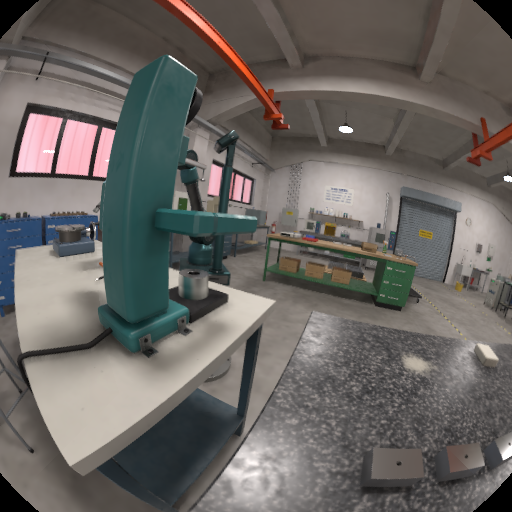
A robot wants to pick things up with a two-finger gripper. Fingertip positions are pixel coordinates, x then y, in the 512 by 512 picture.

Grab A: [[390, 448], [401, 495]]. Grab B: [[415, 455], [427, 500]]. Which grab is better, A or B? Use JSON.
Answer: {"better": "A", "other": "slips"}

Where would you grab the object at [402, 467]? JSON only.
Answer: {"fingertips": [[384, 497], [392, 447]]}

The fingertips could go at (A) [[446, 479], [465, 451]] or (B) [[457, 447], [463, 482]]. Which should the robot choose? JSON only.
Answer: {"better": "B", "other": "too_narrow"}

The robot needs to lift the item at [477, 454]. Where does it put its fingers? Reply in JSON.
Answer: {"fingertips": [[434, 450], [452, 486]]}

